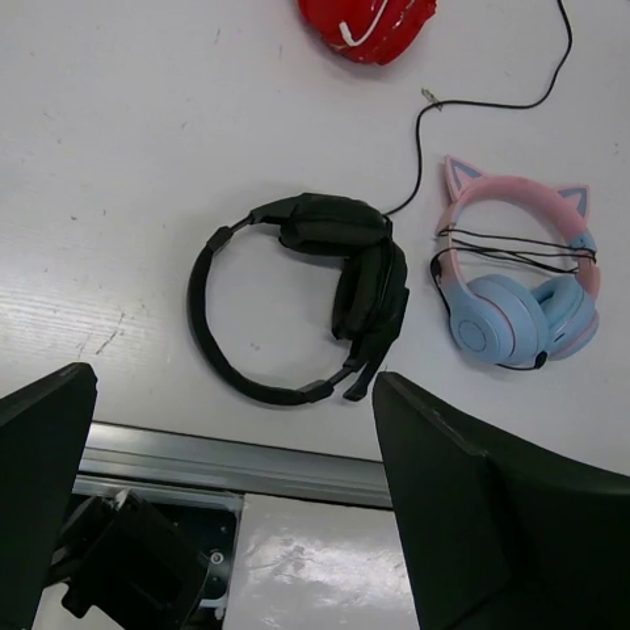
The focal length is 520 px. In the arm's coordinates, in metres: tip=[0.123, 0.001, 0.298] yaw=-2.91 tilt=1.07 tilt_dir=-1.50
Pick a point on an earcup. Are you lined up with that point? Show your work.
Earcup: at (568, 307)
Spot straight below the gripper: (144, 394)
Offset right in the picture ~ 0.371 m
Offset up in the picture ~ 0.081 m
Picture right, in the arm's axes = (cos(yaw), sin(yaw)) = (cos(-2.91), sin(-2.91)) = (-0.973, -0.230)
Picture up, in the arm's axes = (-sin(yaw), cos(yaw)) = (0.230, -0.973)
Move = offset right * picture right + offset up * picture up = 0.371 * (-0.973, -0.230) + 0.081 * (0.230, -0.973) = (-0.342, -0.164) m
New position = tip + move = (0.123, 0.001) + (-0.342, -0.164) = (-0.219, -0.163) m
Distance to move = sqrt((-0.342)**2 + (-0.164)**2) = 0.379 m
Lined up (within 0.02 m)? 0.379 >= 0.02, so no
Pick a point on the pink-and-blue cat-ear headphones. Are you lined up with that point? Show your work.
Pink-and-blue cat-ear headphones: at (507, 324)
Spot straight below the gripper: (144, 394)
Offset right in the picture ~ 0.305 m
Offset up in the picture ~ 0.063 m
Picture right, in the arm's axes = (cos(yaw), sin(yaw)) = (cos(-2.91), sin(-2.91)) = (-0.973, -0.230)
Picture up, in the arm's axes = (-sin(yaw), cos(yaw)) = (0.230, -0.973)
Move = offset right * picture right + offset up * picture up = 0.305 * (-0.973, -0.230) + 0.063 * (0.230, -0.973) = (-0.282, -0.131) m
New position = tip + move = (0.123, 0.001) + (-0.282, -0.131) = (-0.159, -0.130) m
Distance to move = sqrt((-0.282)**2 + (-0.131)**2) = 0.311 m
Lined up (within 0.02 m)? 0.311 >= 0.02, so no
